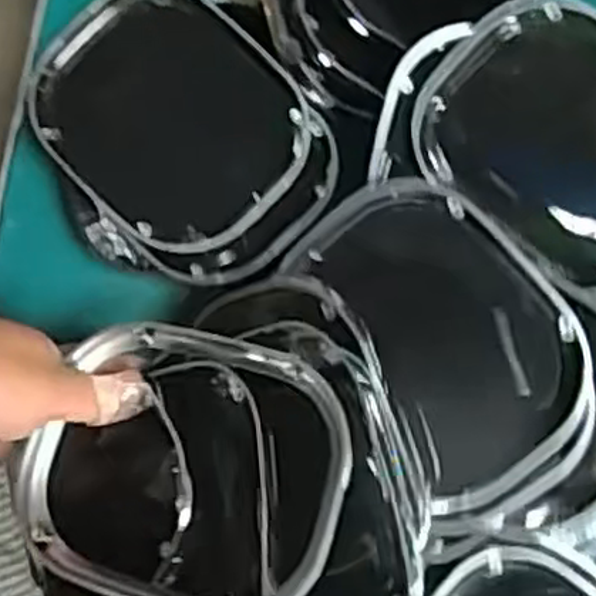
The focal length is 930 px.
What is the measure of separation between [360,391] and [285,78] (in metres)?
0.17

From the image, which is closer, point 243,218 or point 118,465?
point 243,218

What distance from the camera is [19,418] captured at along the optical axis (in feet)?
1.30

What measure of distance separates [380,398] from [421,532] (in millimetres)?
67

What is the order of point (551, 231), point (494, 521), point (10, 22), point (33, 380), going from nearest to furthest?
point (33, 380) < point (494, 521) < point (551, 231) < point (10, 22)

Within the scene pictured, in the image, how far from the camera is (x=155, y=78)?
0.48m

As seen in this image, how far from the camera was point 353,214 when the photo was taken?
443mm

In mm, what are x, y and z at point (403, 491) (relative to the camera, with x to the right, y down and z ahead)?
(45, 84, 416)

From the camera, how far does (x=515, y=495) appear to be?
43.2 centimetres

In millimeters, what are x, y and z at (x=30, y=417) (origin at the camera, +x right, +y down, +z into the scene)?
(-115, 51, 398)

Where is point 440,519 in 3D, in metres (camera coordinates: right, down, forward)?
(0.064, 0.100, 0.435)

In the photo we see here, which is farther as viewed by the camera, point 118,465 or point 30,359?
point 118,465

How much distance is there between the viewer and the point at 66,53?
1.577 feet

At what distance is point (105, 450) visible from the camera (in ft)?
1.71

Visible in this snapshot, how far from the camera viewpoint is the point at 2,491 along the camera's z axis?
0.37 meters

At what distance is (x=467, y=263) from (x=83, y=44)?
53.6 cm

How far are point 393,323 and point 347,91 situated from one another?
1.767 ft

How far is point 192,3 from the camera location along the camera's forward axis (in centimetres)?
48.7

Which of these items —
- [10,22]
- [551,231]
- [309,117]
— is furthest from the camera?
[10,22]

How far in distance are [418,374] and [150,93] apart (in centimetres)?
61.1

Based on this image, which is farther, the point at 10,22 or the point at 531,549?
the point at 10,22

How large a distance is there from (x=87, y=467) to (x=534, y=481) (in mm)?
240

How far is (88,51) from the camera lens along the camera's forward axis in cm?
48.5
